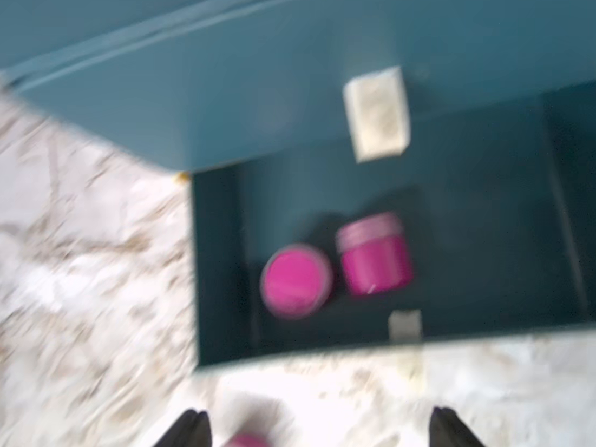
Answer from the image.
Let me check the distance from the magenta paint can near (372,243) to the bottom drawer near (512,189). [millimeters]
87 millimetres

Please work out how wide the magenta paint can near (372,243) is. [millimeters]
34 millimetres

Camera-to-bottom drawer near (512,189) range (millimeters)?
201 millimetres

